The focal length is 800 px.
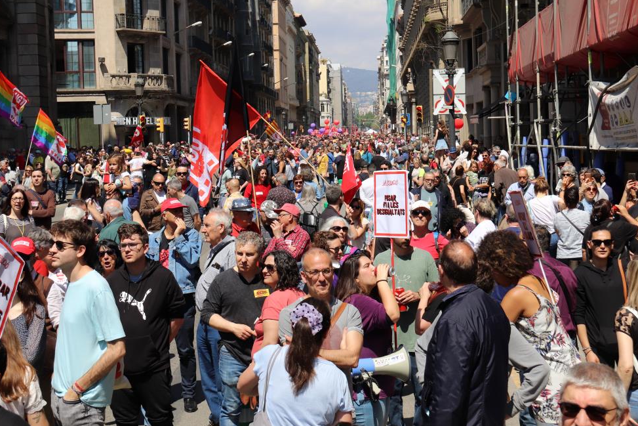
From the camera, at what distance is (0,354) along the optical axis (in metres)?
3.28

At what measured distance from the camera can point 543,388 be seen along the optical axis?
13.5 ft

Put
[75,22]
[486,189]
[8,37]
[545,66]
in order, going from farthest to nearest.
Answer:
[75,22]
[8,37]
[545,66]
[486,189]

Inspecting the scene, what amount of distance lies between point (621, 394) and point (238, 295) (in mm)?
3106

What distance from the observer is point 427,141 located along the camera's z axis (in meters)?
31.5

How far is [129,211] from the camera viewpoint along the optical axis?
10.9 meters

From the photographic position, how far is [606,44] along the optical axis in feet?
47.1

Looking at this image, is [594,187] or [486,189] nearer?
[594,187]

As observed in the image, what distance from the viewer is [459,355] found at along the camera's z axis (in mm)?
3730

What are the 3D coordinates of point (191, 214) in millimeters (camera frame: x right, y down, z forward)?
(-1604, 25, 10027)

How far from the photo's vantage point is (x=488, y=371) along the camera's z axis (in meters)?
3.81

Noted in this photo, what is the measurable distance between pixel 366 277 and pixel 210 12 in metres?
58.9

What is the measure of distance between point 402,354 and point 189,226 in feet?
15.4

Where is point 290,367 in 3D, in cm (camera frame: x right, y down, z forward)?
(-13, 70, 362)

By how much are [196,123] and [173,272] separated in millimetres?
4627

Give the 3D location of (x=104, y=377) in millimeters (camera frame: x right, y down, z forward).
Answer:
(-1201, 918, 4455)

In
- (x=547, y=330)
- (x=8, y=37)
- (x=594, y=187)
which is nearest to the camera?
(x=547, y=330)

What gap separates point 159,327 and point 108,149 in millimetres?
31833

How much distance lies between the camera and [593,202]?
31.4 ft

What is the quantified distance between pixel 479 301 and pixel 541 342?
2.28 feet

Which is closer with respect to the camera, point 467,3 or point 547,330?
point 547,330

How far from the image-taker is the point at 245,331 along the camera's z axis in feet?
17.7

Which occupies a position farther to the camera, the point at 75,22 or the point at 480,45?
the point at 75,22
